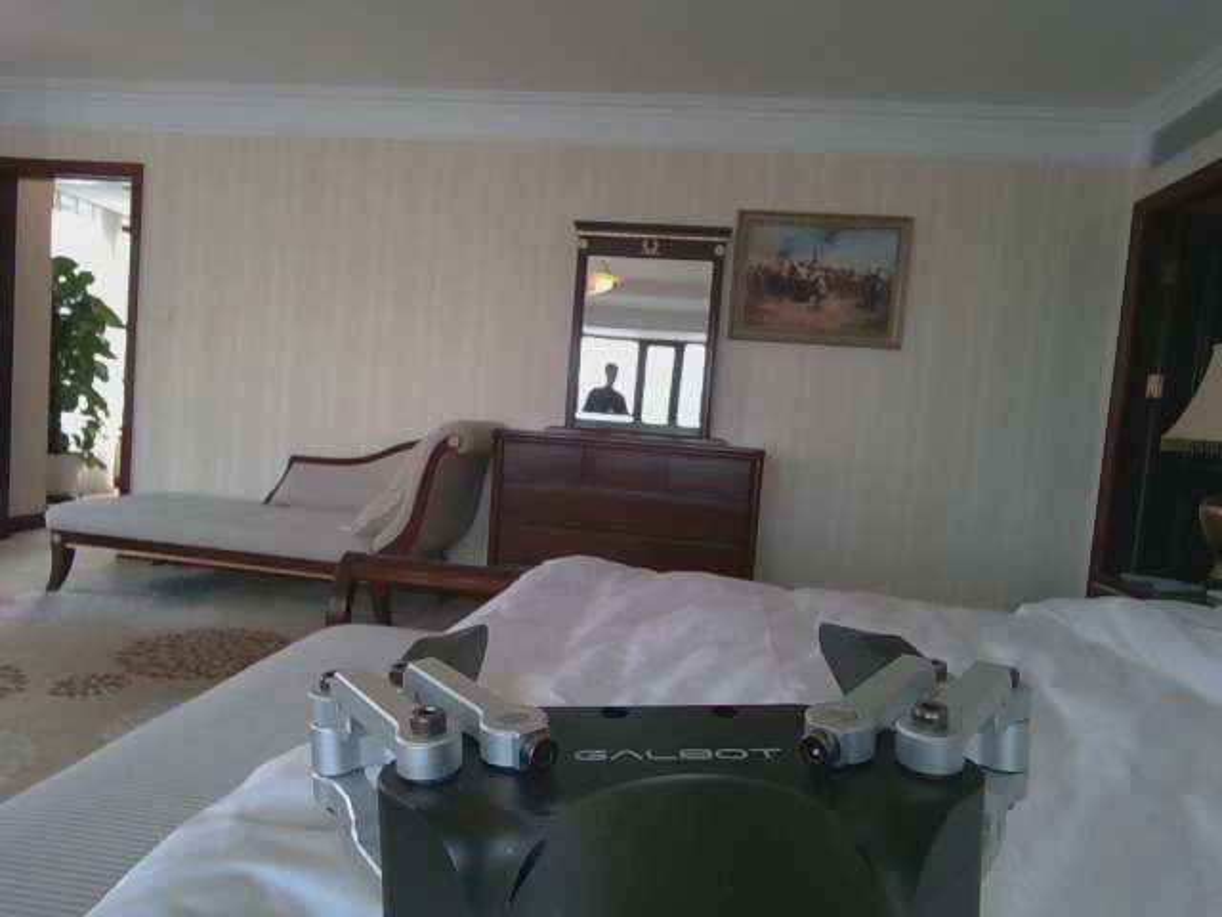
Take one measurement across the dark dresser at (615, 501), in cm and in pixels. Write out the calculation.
Real size ~ 112.2 cm
Edge pixels: (491, 494), (756, 509)
Size in the image = sqrt((756 - 491)**2 + (509 - 494)**2) = 265 px
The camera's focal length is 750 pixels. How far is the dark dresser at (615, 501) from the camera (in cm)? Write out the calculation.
Distance from the camera = focal length * real size / size in the image = 750 * 112.2 / 265 = 317.5 cm
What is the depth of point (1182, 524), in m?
3.138
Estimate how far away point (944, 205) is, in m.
3.408
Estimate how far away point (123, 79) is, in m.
3.745
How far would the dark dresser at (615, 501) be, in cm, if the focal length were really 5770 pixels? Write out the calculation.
Distance from the camera = focal length * real size / size in the image = 5770 * 112.2 / 265 = 2443.0 cm
